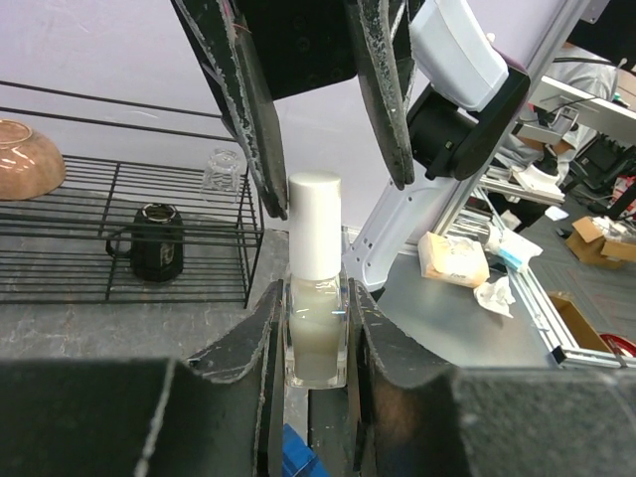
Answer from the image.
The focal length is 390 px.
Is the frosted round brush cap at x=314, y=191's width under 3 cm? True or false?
True.

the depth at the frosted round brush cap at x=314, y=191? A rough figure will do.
~11 cm.

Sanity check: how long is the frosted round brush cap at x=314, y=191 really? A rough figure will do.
~3 cm.

